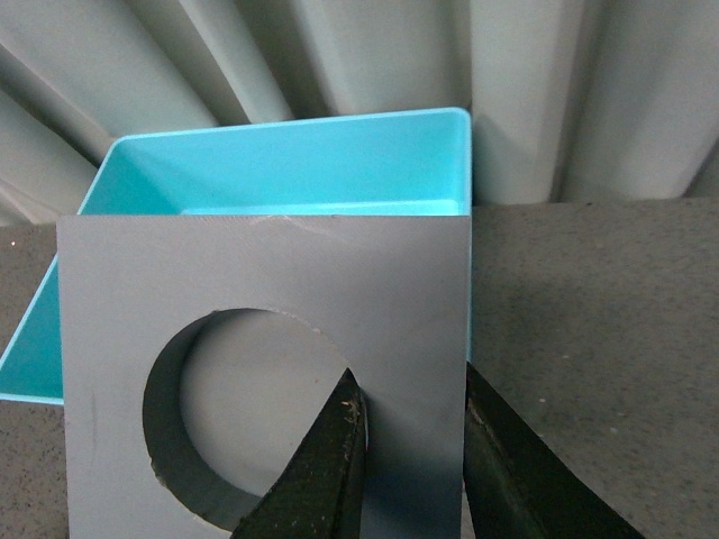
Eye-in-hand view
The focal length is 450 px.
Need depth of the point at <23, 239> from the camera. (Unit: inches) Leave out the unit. 20.9
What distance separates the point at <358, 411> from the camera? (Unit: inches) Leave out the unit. 3.2
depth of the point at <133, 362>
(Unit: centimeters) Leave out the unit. 9.6
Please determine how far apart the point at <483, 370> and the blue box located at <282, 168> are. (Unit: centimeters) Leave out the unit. 24.9
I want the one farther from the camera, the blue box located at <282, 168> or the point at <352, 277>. blue box located at <282, 168>
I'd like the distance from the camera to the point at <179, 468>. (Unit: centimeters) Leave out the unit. 10.1
